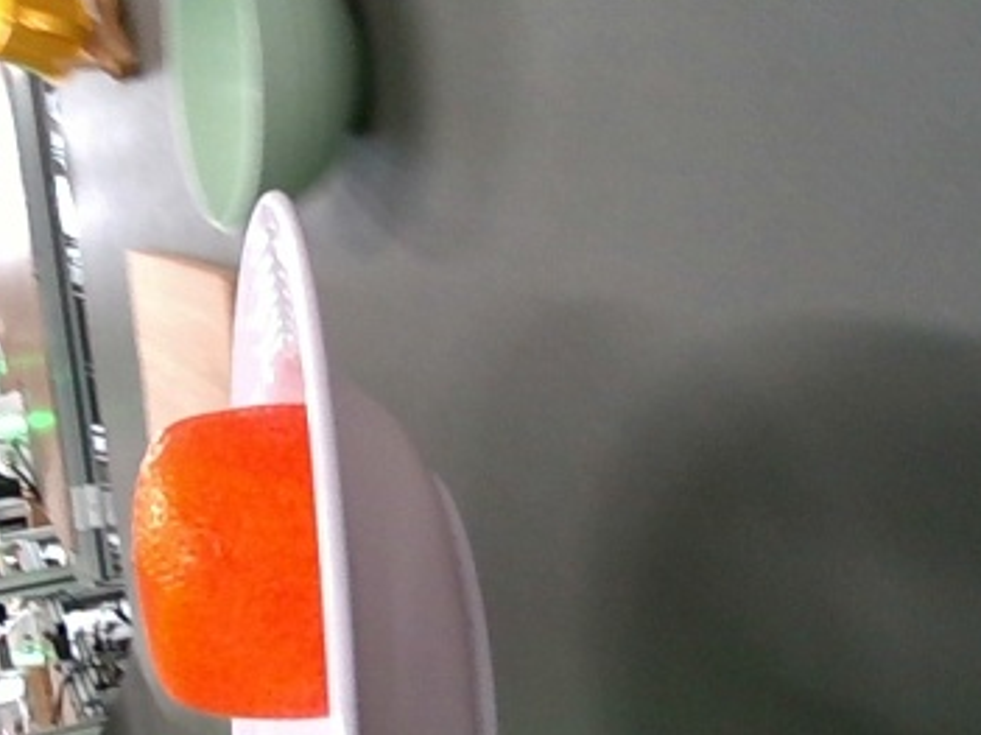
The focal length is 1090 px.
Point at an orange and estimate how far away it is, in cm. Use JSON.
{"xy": [224, 487], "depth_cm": 19.6}
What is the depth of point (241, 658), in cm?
19.3
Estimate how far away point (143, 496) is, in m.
0.205
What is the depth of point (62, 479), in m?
2.025
